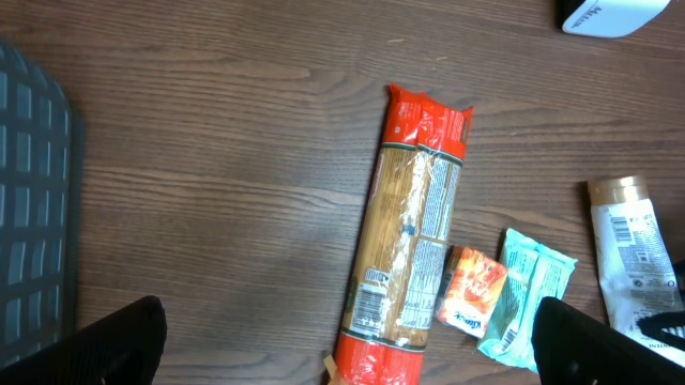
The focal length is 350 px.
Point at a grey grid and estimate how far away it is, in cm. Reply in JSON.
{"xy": [34, 106], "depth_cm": 25.1}
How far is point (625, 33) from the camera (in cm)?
39.7
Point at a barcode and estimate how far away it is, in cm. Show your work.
Pixel: (367, 314)
Edge pixels: (364, 333), (372, 291)
Size in the image = √((372 − 364)² + (333 − 291)²) = 43 px
Physical size ≈ 3.8 cm
Depth = focal length × physical size / size in the image = 350 × 3.8 / 43 = 30.9 cm
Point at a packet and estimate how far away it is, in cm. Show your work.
Pixel: (541, 267)
Edge pixels: (500, 361), (542, 244)
Size in the image = √((542 − 500)² + (361 − 244)²) = 124 px
Physical size ≈ 12.4 cm
Depth = focal length × physical size / size in the image = 350 × 12.4 / 124 = 35.0 cm
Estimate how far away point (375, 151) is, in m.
0.36
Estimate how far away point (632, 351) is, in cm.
6.4
